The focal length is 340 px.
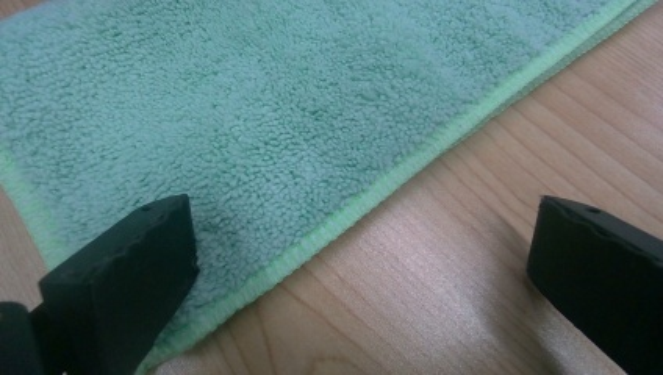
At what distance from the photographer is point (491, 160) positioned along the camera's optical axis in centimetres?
10.9

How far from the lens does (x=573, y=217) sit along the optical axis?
7.0 centimetres

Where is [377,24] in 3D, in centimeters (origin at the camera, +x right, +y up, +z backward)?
(1.6, 5.6, -11.5)

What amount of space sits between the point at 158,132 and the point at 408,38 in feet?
0.28

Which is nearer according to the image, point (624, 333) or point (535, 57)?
point (624, 333)

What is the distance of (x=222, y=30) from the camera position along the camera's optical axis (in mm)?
113

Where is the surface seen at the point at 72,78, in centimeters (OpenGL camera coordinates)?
(-7.9, 3.3, -10.3)

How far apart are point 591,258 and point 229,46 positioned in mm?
113

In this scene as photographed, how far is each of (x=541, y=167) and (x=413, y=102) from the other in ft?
0.15

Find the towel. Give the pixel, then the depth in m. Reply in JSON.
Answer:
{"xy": [274, 117], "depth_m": 0.101}

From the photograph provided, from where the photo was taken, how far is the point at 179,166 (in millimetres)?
95

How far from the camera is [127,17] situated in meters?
0.11

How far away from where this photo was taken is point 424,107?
0.10m

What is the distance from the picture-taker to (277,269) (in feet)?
0.28

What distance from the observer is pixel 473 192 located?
0.10 meters

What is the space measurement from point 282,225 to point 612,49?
141 millimetres

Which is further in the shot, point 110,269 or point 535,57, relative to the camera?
point 535,57
